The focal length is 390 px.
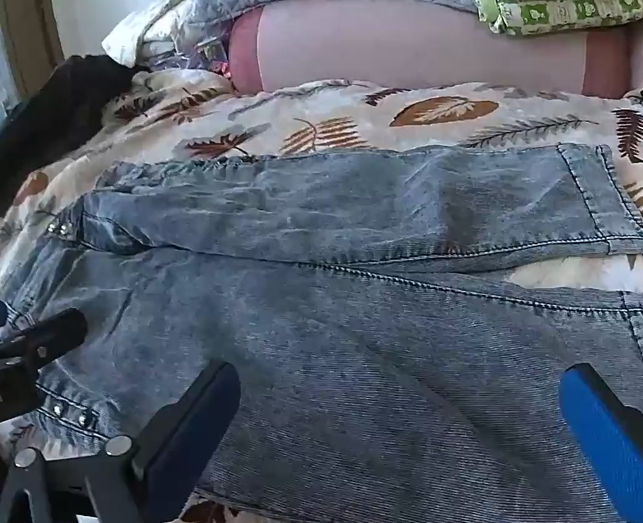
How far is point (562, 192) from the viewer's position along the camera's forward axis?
0.956 feet

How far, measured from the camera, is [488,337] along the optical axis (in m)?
0.22

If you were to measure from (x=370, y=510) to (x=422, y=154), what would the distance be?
13.42 inches

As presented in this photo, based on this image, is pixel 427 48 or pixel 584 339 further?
pixel 427 48

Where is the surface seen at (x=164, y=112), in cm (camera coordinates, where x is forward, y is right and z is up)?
(65.2, -30.9, 27.1)

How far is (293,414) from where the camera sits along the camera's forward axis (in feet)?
0.67

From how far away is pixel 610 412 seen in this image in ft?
0.22

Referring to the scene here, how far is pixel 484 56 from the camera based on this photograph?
0.56m

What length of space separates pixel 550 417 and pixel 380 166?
0.951 ft

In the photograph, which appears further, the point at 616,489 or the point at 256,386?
the point at 256,386

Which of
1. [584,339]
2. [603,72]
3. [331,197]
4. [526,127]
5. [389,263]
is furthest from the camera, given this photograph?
[603,72]

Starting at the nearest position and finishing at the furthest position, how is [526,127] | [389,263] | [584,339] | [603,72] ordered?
1. [584,339]
2. [389,263]
3. [526,127]
4. [603,72]

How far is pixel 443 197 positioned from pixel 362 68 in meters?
0.46

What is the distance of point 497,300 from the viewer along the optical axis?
0.23m

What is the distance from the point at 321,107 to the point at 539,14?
380 millimetres

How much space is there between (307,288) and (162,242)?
153mm

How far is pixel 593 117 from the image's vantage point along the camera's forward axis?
1.418ft

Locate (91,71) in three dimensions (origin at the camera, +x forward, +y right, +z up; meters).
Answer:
(0.699, -0.556, 0.417)

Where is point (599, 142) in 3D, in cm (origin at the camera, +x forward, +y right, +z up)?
(37.5, 34.2, 15.1)

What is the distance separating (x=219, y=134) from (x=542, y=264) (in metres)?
0.48

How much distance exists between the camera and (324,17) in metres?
0.63

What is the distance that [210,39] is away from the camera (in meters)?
0.72

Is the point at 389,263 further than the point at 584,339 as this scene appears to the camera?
Yes
